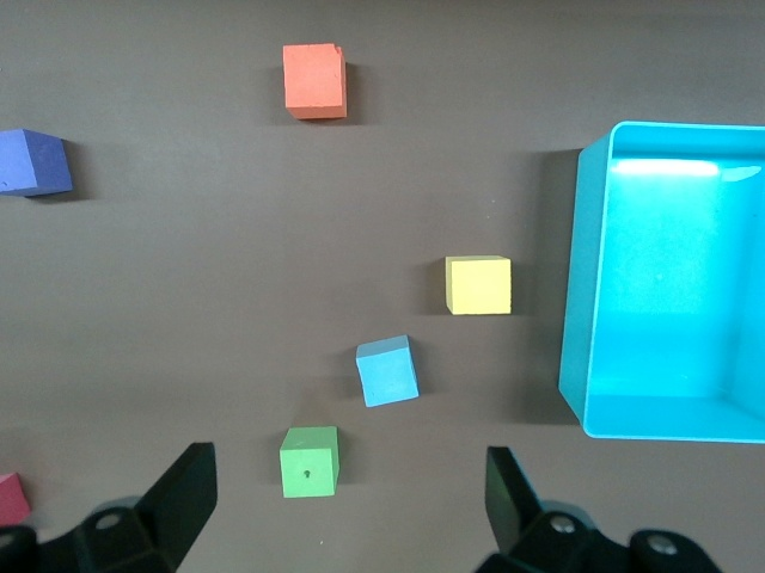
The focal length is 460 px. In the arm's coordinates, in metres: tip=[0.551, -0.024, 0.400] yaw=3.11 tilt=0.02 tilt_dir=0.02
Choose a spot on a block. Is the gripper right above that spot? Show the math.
Block: at (314, 66)
Going straight down, the gripper lands at: (379, 298)
Offset right in the picture ≈ -0.060 m
Offset up in the picture ≈ 0.249 m
Picture right, in the arm's axes = (cos(yaw), sin(yaw)) = (cos(3.11), sin(3.11)) = (-1.000, 0.032)
Picture up, in the arm's axes = (-sin(yaw), cos(yaw)) = (-0.032, -1.000)
Move = offset right × picture right + offset up × picture up = -0.060 × (-1.000, 0.032) + 0.249 × (-0.032, -1.000) = (0.052, -0.251) m
Goal = tip + move = (0.551, -0.024) + (0.052, -0.251) = (0.603, -0.275) m
Distance to move = √(0.052² + (-0.251)²) = 0.256 m
Lined up (within 0.02 m)? 0.256 ≥ 0.02, so no
